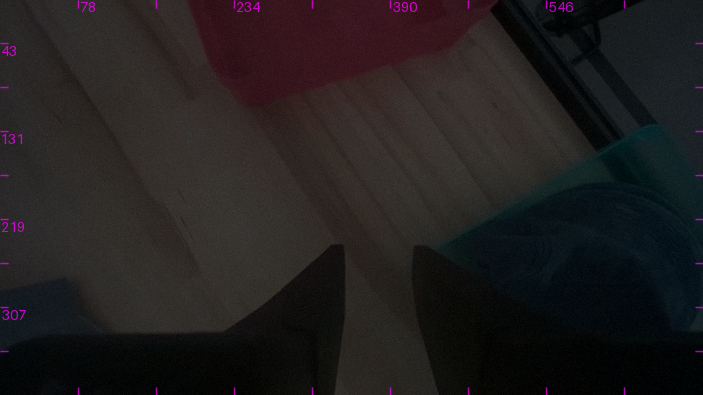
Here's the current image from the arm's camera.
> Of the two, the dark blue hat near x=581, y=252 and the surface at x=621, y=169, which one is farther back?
the surface at x=621, y=169
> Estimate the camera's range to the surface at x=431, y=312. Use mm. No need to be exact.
91 mm
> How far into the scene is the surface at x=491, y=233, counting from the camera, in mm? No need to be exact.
266 mm
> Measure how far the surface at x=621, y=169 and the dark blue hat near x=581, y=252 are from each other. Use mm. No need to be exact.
146 mm
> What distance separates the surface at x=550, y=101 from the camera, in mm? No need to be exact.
374 mm
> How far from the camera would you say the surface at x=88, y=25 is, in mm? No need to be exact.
329 mm
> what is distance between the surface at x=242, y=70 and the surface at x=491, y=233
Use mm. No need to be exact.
266 mm
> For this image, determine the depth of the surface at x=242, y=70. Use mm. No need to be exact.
339 mm
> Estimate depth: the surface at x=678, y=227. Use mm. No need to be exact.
291 mm
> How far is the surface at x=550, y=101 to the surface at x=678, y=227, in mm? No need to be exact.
163 mm
